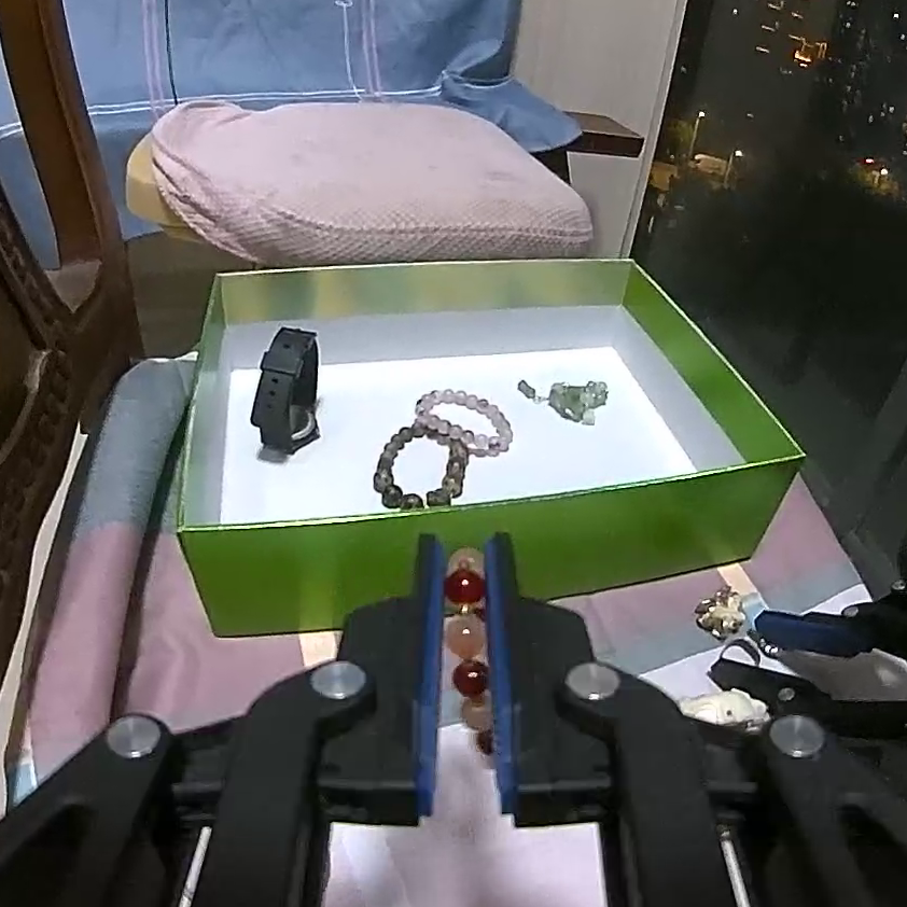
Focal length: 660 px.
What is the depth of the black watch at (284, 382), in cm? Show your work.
Real size ≈ 6.9 cm
Endpoints: (284, 328), (284, 454)
Size in pixels = 454 - 328 = 126 px
Distance from the camera = focal length · real size / size in pixels = 660 · 6.9 / 126 = 36.1 cm
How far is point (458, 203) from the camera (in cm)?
49.1
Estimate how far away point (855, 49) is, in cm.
77.7
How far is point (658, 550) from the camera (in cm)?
29.2
